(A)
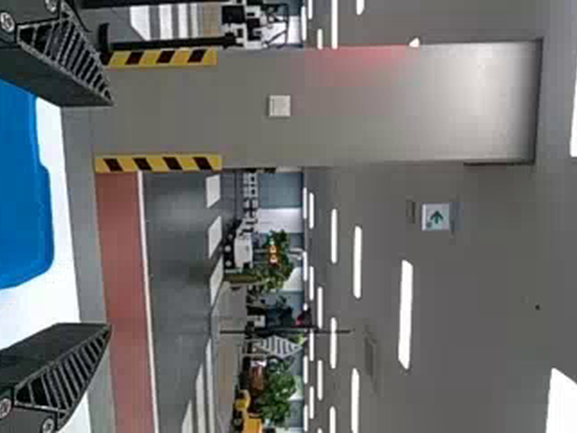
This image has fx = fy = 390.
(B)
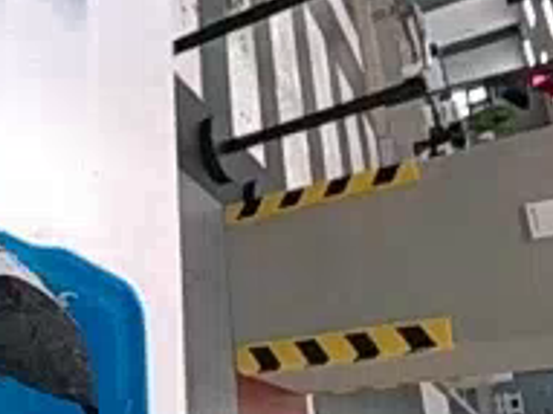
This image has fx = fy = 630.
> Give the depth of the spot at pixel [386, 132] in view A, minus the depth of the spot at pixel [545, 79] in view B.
-17.1 feet
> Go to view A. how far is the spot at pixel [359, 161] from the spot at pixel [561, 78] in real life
approximately 3.7 feet
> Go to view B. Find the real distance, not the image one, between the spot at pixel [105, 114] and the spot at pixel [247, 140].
approximately 7.4 feet
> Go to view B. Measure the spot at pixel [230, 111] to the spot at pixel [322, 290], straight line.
approximately 3.6 feet
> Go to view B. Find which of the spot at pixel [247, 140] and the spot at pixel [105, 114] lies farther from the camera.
the spot at pixel [247, 140]
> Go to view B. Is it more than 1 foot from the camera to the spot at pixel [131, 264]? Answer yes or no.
yes
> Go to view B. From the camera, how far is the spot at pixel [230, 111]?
approximately 10.2 feet
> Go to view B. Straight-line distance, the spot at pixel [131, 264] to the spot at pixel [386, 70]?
approximately 26.5 feet
